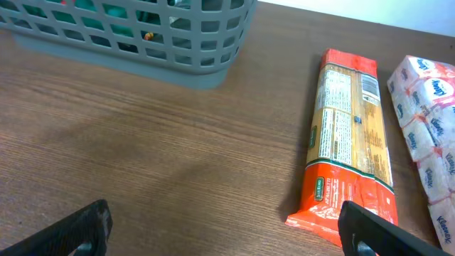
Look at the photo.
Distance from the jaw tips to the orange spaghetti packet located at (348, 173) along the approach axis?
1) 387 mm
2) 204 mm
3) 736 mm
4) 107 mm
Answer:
4)
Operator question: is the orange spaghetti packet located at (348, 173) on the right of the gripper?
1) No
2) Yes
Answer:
2)
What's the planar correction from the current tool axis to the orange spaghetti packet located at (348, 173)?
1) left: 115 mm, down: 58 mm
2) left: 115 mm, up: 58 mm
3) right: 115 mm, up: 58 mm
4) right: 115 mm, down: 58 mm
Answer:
4)
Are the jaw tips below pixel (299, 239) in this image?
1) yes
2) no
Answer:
2)
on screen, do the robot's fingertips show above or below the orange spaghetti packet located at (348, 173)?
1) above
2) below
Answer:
2)
